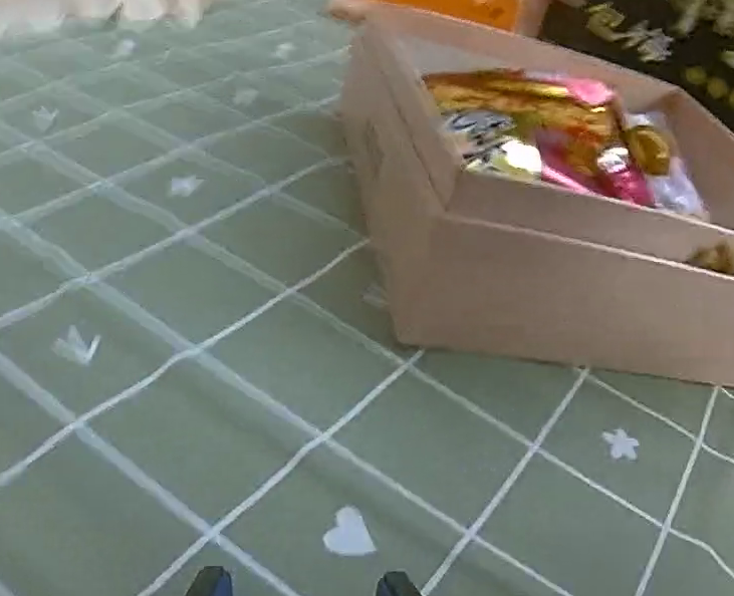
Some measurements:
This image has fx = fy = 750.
the table at (100, 400) depth estimate - 200 mm.
estimated depth of the heaped pink box at (602, 290) - 251 mm.
Euclidean distance the surface at (194, 387) to the surface at (257, 173) - 141 mm.
camera depth of the red snack packet at (512, 124) - 299 mm.
camera depth of the surface at (482, 300) - 248 mm.
real distance the heaped pink box at (602, 290) to the table at (100, 400) - 167 mm.
